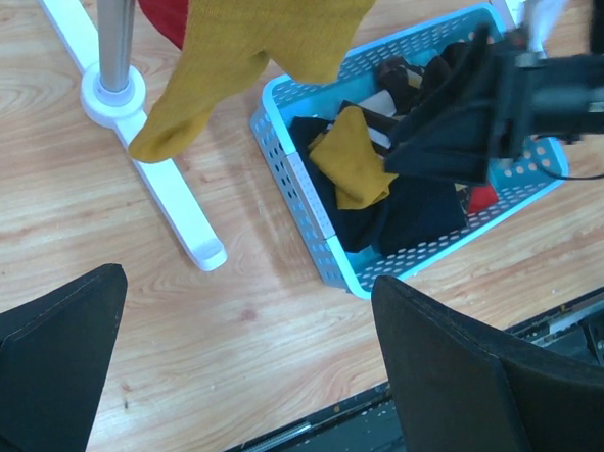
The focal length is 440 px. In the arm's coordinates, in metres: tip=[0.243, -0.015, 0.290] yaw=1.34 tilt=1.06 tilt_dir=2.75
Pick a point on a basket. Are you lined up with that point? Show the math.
Basket: pixel (408, 44)
Where the gripper would land if lowered straight down: (168, 287)
Offset right in the picture: about 0.222 m
Offset up in the picture: about 0.247 m
Picture right, in the arm's axes = (cos(yaw), sin(yaw)) = (cos(1.34), sin(1.34)) = (0.229, 0.973)
Picture up, in the arm's axes = (-sin(yaw), cos(yaw)) = (-0.973, 0.229)
Move = offset right * picture right + offset up * picture up = 0.222 * (0.229, 0.973) + 0.247 * (-0.973, 0.229) = (-0.189, 0.273) m
Target = tip + move = (0.243, -0.015) + (-0.189, 0.273) = (0.054, 0.258) m
Distance to move = sqrt((-0.189)^2 + 0.273^2) = 0.332 m
Lined up (within 0.02 m)? 0.332 >= 0.02, so no
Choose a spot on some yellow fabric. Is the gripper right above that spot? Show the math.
Yellow fabric: pixel (344, 157)
Where the gripper would land if lowered straight down: (168, 287)
Offset right in the picture: about 0.157 m
Offset up in the picture: about 0.126 m
Picture right, in the arm's axes = (cos(yaw), sin(yaw)) = (cos(1.34), sin(1.34)) = (0.229, 0.973)
Picture up, in the arm's axes = (-sin(yaw), cos(yaw)) = (-0.973, 0.229)
Move = offset right * picture right + offset up * picture up = 0.157 * (0.229, 0.973) + 0.126 * (-0.973, 0.229) = (-0.087, 0.182) m
Target = tip + move = (0.243, -0.015) + (-0.087, 0.182) = (0.156, 0.167) m
Distance to move = sqrt((-0.087)^2 + 0.182^2) = 0.202 m
Lined up (within 0.02 m)? 0.202 >= 0.02, so no
